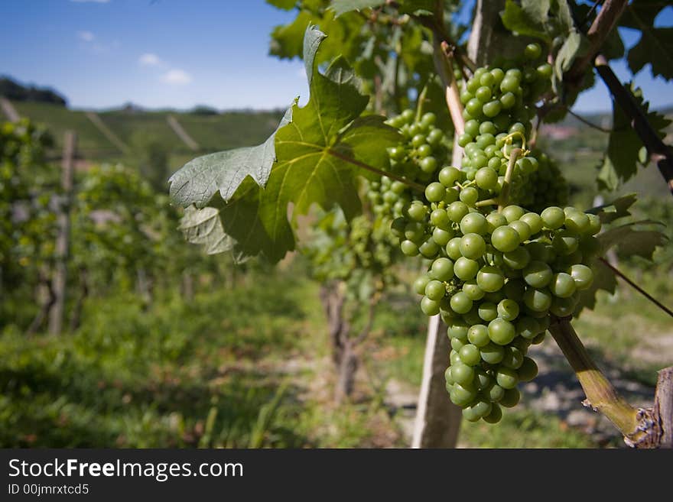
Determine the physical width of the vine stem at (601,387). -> It's about 19mm across.
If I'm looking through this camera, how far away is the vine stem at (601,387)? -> About 303mm from the camera.
